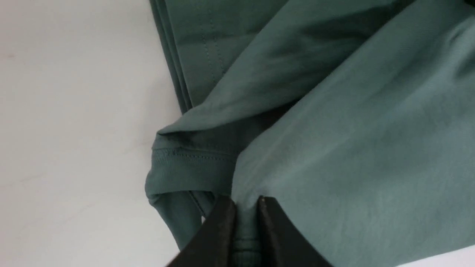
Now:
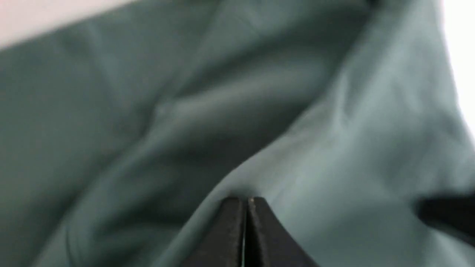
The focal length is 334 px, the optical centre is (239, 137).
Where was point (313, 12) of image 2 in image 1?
out of view
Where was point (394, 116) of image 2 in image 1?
out of view
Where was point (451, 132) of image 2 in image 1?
out of view
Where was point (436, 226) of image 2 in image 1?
out of view
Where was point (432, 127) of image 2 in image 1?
out of view
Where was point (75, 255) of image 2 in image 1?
out of view
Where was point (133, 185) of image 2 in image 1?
out of view
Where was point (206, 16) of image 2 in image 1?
out of view
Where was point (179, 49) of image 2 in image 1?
out of view
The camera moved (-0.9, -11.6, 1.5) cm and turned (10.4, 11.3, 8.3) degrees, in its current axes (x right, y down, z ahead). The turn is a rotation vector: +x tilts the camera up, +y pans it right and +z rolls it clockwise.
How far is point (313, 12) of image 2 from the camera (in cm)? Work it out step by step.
In image 1: out of view, so can't triangulate
Estimated depth ≈ 19.9 cm
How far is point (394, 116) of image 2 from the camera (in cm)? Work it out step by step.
In image 1: out of view, so can't triangulate
Estimated depth ≈ 20.6 cm
